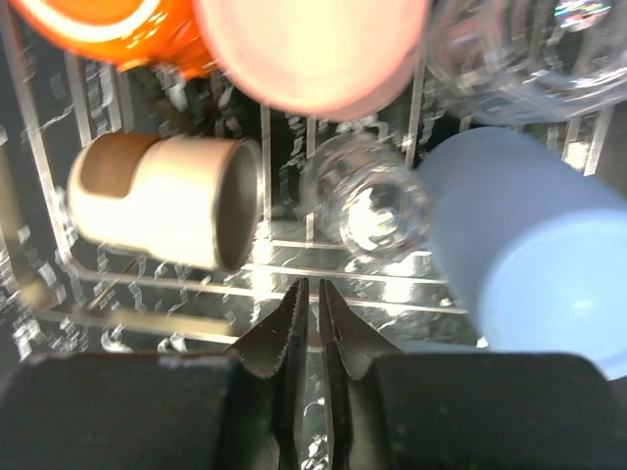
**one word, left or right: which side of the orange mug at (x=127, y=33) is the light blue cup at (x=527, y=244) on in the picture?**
Right.

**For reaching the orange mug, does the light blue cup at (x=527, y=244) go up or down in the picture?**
Up.

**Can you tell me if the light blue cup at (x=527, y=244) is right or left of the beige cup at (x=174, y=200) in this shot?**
Right.

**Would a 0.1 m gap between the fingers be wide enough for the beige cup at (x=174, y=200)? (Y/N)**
Y.

